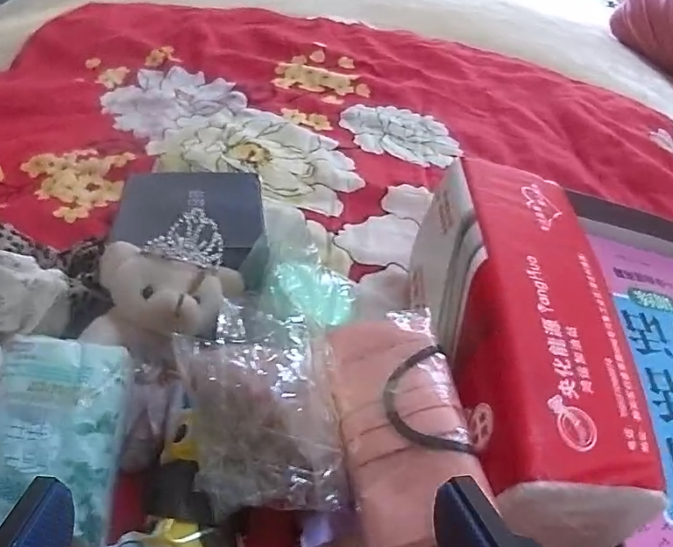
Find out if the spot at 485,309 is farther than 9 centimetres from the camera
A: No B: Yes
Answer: B
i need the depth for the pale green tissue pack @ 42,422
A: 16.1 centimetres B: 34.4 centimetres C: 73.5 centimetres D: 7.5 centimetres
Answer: A
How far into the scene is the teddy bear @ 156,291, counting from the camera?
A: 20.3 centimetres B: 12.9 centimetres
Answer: A
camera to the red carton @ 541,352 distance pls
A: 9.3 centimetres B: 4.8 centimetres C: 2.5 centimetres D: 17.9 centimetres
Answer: D
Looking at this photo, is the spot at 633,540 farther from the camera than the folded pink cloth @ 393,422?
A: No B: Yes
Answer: B
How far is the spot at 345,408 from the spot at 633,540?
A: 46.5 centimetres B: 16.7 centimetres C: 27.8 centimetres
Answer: B
